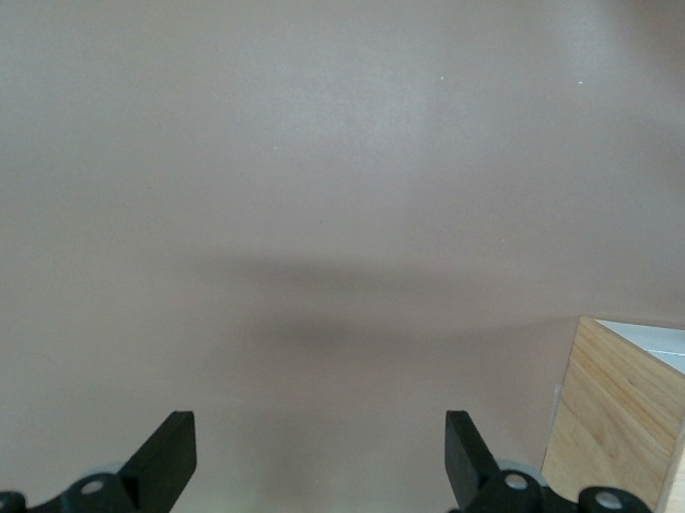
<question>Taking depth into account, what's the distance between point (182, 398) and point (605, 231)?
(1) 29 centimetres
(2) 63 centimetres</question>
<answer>(2) 63 centimetres</answer>
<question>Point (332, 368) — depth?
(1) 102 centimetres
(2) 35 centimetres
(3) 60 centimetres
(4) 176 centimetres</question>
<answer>(3) 60 centimetres</answer>
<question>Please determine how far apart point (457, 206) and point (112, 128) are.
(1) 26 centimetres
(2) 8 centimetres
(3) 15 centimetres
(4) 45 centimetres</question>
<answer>(4) 45 centimetres</answer>
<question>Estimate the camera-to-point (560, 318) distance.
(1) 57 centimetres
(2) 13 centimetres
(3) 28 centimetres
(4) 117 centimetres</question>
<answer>(1) 57 centimetres</answer>
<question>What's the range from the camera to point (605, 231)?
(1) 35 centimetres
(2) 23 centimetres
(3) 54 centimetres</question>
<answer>(3) 54 centimetres</answer>
